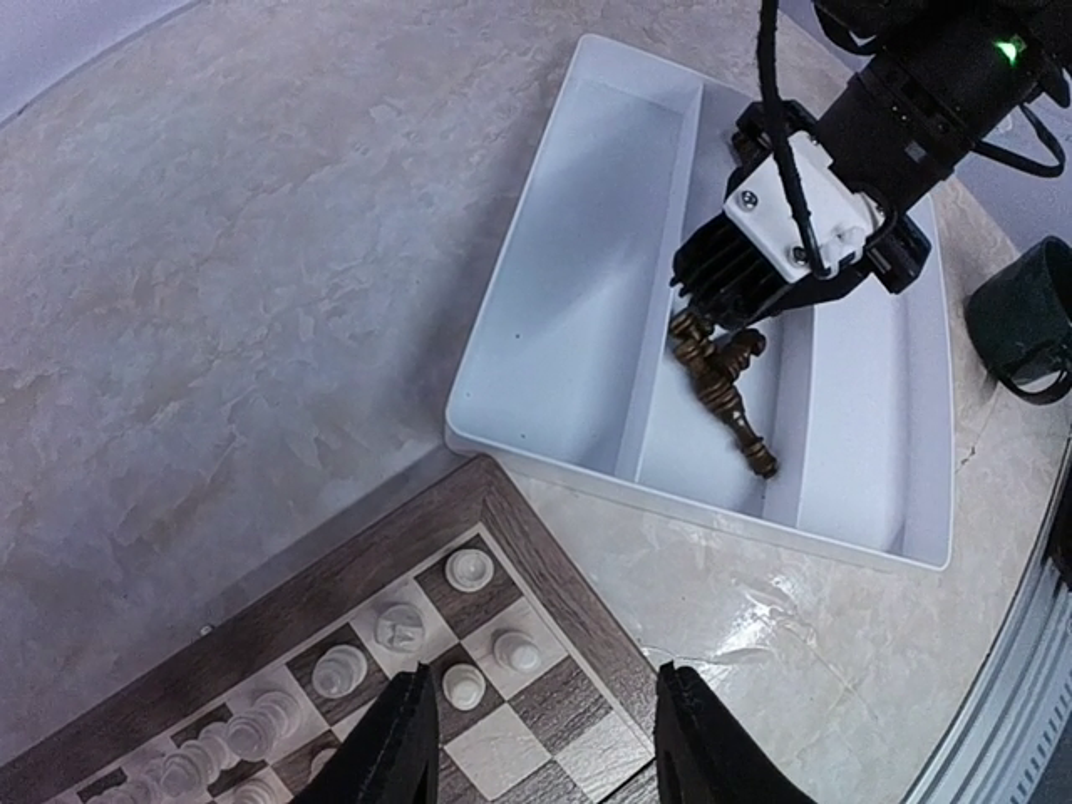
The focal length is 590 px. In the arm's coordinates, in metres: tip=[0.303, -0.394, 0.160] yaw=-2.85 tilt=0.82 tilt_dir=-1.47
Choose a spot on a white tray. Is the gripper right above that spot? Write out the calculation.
White tray: at (553, 335)
Spot straight below the gripper: (479, 649)
Gap right in the image: about 0.037 m
Gap up in the image: about 0.143 m
Image right, in the arm's axes = (cos(yaw), sin(yaw)) = (cos(-2.85), sin(-2.85)) = (-0.958, -0.287)
Image up, in the arm's axes = (-sin(yaw), cos(yaw)) = (0.287, -0.958)
Move = gap right * image right + gap up * image up = 0.037 * (-0.958, -0.287) + 0.143 * (0.287, -0.958) = (0.006, -0.148) m
Target = tip + move = (0.303, -0.394) + (0.006, -0.148) = (0.309, -0.542) m
Distance to move = sqrt(0.006^2 + (-0.148)^2) = 0.148 m
Lined up (within 0.02 m)? 0.148 >= 0.02, so no
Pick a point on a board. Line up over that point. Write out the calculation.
Board: at (335, 578)
Spot straight below the gripper: (479, 649)
Gap right in the image: about -0.054 m
Gap up in the image: about 0.026 m
Image right, in the arm's axes = (cos(yaw), sin(yaw)) = (cos(-2.85), sin(-2.85)) = (-0.958, -0.287)
Image up, in the arm's axes = (-sin(yaw), cos(yaw)) = (0.287, -0.958)
Move = gap right * image right + gap up * image up = -0.054 * (-0.958, -0.287) + 0.026 * (0.287, -0.958) = (0.059, -0.009) m
Target = tip + move = (0.303, -0.394) + (0.059, -0.009) = (0.362, -0.403) m
Distance to move = sqrt(0.059^2 + (-0.009)^2) = 0.060 m
Lined up before moving (within 0.02 m)? 0.060 >= 0.02, so no
